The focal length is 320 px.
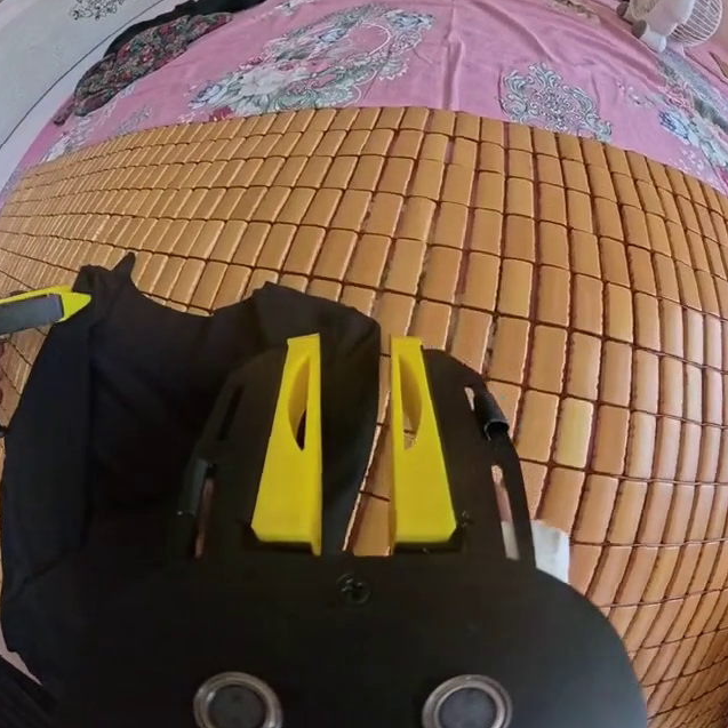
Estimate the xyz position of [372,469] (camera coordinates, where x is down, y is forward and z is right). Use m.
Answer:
(0.059, 0.173, 0.005)

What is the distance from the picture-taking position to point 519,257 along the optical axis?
0.19 m

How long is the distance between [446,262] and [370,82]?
0.836 ft

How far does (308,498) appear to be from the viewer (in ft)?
0.21

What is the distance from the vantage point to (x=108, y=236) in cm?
26.8

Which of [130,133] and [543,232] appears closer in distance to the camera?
[543,232]

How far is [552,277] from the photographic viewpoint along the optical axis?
0.18 metres

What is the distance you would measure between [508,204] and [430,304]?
10.1 cm

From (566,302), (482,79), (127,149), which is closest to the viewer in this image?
(566,302)

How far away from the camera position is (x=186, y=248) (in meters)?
0.24

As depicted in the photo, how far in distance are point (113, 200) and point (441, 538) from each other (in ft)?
1.50

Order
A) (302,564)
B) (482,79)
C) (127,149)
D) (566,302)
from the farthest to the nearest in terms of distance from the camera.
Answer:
(127,149) > (482,79) > (566,302) > (302,564)

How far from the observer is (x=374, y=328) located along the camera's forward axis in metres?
0.18

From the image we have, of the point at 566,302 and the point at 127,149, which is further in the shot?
the point at 127,149

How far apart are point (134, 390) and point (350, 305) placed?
0.574 ft

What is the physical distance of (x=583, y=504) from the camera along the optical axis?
5.67 inches

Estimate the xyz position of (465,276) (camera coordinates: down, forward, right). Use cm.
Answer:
(-5.4, 18.9, 6.4)

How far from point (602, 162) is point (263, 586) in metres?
0.34

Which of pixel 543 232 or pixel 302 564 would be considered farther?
pixel 543 232

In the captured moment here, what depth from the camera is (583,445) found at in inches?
6.00

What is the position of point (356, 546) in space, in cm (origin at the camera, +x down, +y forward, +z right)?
(10.1, 16.2, -0.4)

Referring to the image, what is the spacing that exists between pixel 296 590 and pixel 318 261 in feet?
0.65

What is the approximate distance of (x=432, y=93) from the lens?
244mm
